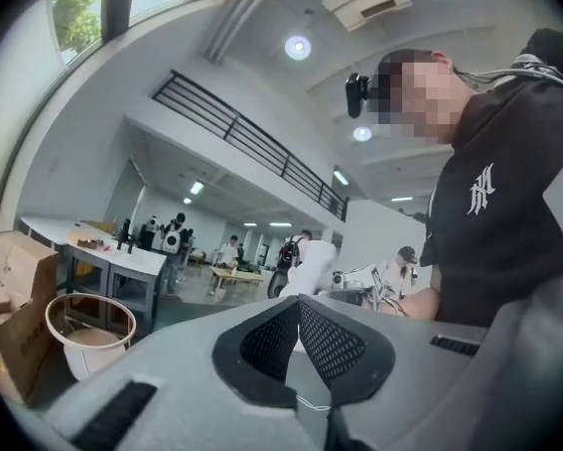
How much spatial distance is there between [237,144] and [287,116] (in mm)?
1843

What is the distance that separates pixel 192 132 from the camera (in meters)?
2.111

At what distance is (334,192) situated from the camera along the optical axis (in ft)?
16.911

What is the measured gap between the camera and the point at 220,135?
261.9 cm

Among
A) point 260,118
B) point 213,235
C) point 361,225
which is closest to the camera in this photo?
point 260,118

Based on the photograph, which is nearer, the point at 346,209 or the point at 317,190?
the point at 317,190

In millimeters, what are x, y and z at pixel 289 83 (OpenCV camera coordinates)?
(151, -3869, 3155)

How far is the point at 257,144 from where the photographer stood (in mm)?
3132

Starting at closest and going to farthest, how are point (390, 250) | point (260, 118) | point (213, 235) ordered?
point (260, 118) < point (390, 250) < point (213, 235)

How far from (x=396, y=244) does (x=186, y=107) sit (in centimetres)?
635.4

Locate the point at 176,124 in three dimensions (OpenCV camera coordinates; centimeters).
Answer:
(-176.5, -163.9, 192.6)

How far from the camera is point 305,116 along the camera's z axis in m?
3.977

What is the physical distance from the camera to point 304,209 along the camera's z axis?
3897 millimetres

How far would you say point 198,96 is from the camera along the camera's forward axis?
2.182 m

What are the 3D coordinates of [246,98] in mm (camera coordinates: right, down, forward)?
(-853, -2923, 2817)

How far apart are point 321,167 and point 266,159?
7.100 ft

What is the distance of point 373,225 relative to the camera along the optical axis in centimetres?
466.4

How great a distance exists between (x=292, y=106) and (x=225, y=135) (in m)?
2.395

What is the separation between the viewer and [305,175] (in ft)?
13.651

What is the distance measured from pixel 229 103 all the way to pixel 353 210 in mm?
5272

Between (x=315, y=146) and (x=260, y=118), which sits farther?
(x=315, y=146)

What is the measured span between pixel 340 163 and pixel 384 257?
3834mm

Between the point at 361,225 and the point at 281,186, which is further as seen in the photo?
the point at 361,225
